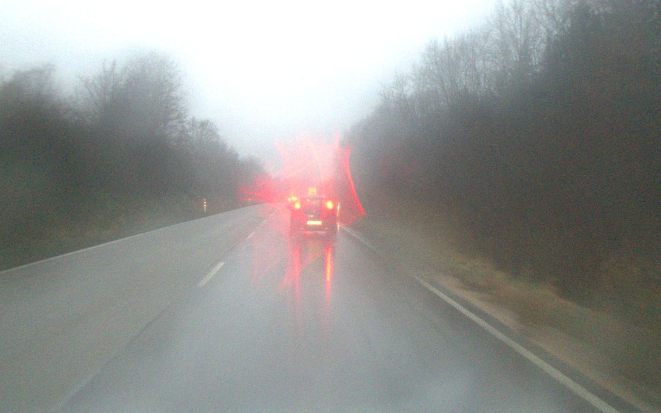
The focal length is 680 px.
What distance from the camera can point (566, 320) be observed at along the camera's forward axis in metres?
8.71

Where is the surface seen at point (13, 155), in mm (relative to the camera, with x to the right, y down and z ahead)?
(-11446, -1764, 24083)

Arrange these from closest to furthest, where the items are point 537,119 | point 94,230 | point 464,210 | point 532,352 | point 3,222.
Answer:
point 532,352, point 3,222, point 537,119, point 94,230, point 464,210

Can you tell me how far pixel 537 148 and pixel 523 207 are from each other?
7.06ft

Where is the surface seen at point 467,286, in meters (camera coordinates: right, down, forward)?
(2.37, 1.31, 11.80)

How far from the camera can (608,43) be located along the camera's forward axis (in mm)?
39937

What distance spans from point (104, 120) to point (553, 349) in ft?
115

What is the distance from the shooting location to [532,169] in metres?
19.6

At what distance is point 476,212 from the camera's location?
28442mm

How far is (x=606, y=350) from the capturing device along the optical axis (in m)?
7.30

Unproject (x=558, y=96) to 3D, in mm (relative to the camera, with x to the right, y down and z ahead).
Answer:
(6175, -2843, 18461)

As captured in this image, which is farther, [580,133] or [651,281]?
[580,133]

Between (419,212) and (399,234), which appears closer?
(399,234)

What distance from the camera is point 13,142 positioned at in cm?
2403

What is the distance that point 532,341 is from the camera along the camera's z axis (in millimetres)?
7872

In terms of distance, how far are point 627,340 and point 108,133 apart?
1414 inches

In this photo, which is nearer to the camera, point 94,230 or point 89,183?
point 94,230

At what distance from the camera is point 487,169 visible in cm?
2731

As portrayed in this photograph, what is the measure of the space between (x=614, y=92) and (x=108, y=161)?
29058 millimetres

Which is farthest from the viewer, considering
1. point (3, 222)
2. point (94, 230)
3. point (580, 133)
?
point (94, 230)

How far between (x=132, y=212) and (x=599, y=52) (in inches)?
1087

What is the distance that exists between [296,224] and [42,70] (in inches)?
708

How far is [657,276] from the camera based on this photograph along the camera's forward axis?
15621mm
